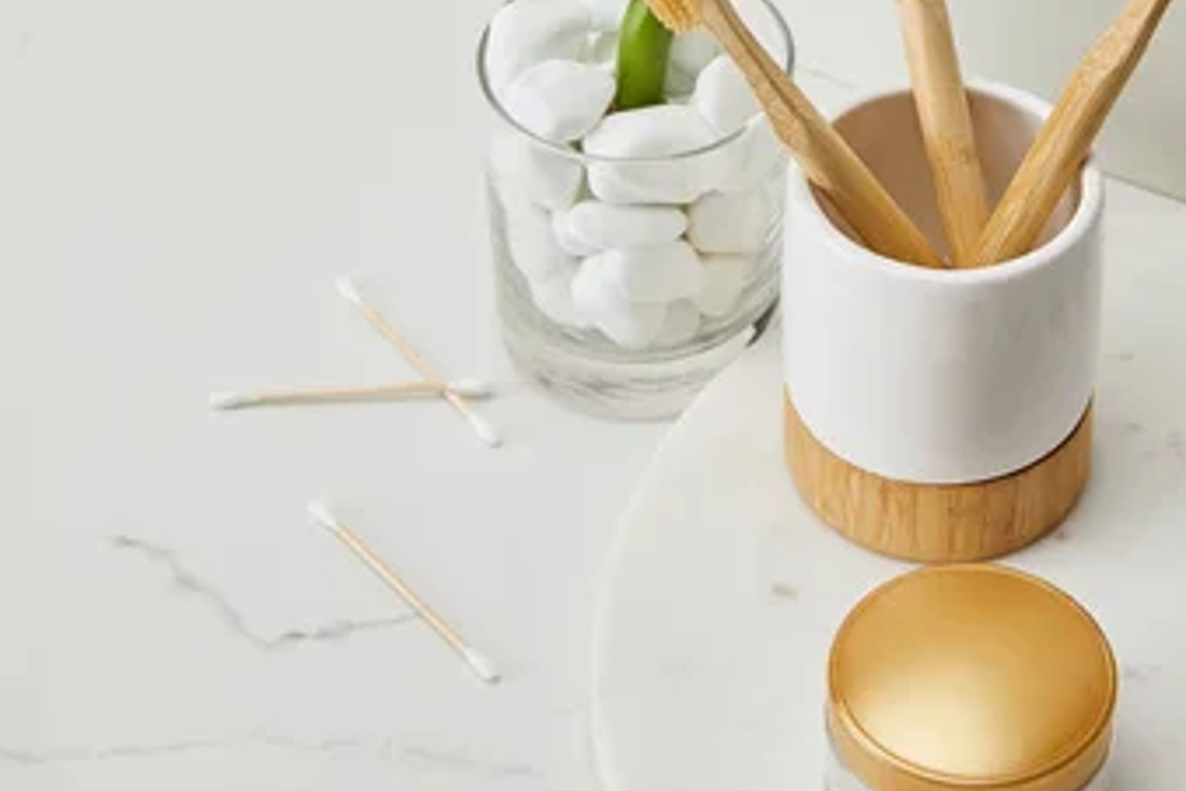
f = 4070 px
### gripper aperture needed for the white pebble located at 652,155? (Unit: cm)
3.3 centimetres

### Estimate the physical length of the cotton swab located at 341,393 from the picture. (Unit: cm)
7.5 centimetres

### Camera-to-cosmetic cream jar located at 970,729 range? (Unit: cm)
92.2 centimetres

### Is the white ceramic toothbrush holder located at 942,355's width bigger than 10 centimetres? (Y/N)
N

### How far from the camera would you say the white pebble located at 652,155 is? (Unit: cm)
106.1 centimetres

